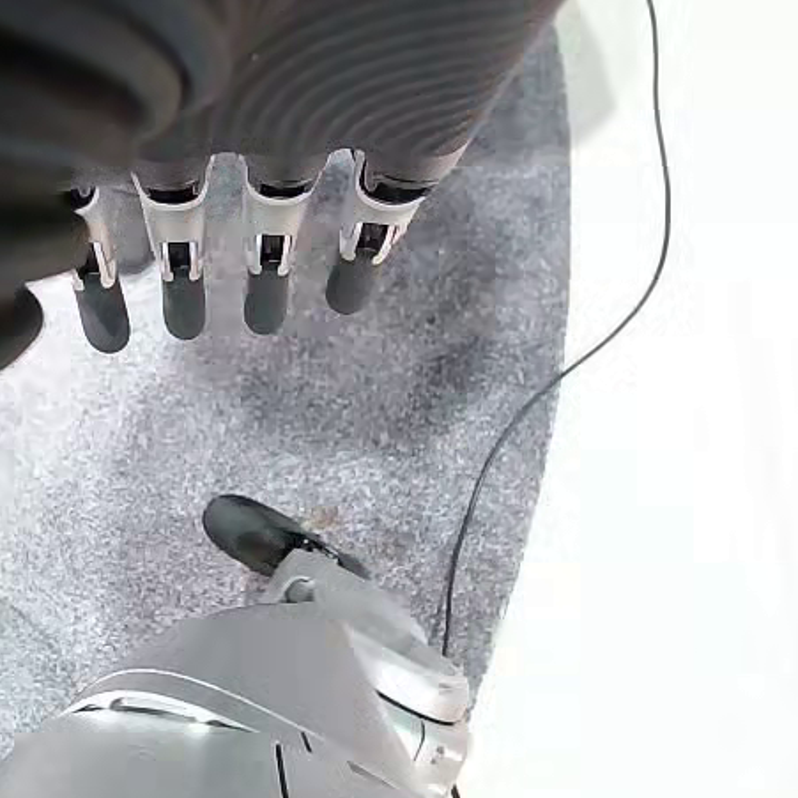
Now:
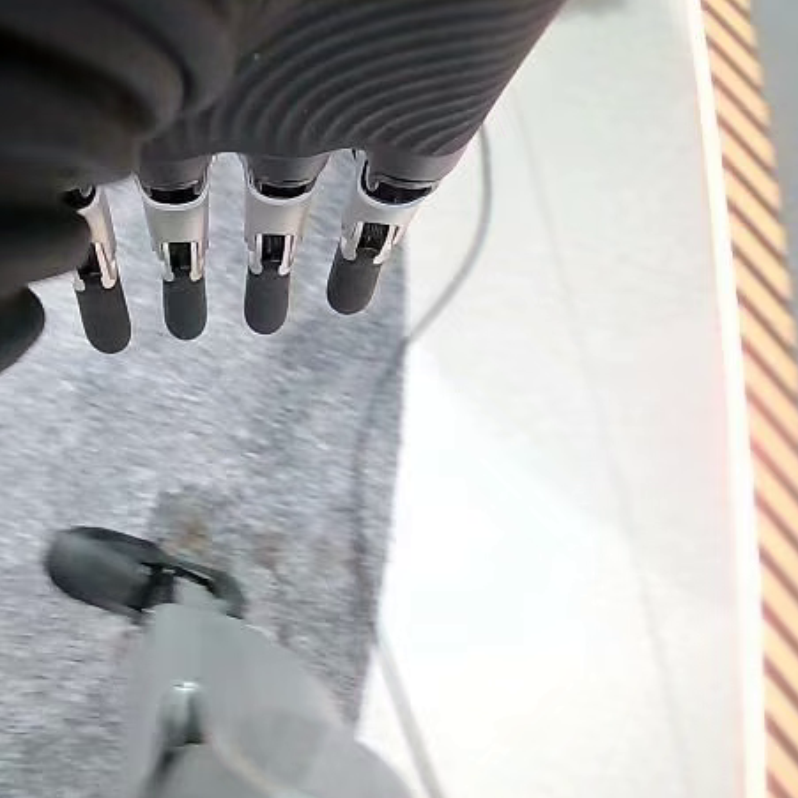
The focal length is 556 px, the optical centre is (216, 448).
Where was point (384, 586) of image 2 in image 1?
[508, 601]
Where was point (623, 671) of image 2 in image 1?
[770, 741]
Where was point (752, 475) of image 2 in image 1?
out of view
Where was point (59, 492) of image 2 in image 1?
[223, 466]
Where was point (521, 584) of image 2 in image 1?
[661, 628]
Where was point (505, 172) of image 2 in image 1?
[691, 220]
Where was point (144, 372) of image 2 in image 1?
[305, 377]
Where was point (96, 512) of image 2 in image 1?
[250, 487]
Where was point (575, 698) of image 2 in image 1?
[709, 756]
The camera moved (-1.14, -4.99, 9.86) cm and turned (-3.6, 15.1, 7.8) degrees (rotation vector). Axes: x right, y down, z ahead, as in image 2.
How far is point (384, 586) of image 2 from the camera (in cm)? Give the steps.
Match in image 1: (508, 601)
Lens distortion: small
Corrected for the turn = (508, 601) rotated by (3.6, -15.1, -7.8) degrees = (352, 524)
Disparity in y = 524 - 586 = -62 px
Pixels from centre = 524 - 448 = 76 px
Depth = (focal length * move down - pixels from centre * move ahead) / disparity = (556 * (-4.99) - 76 * 9.86) / (-62) = (-2774.44 - 749.36) / (-62) = -3523.8 / (-62) = 56.8 cm
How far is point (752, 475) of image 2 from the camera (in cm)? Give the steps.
Match in image 1: out of view, so can't triangulate
Estimated depth: about 66.4 cm
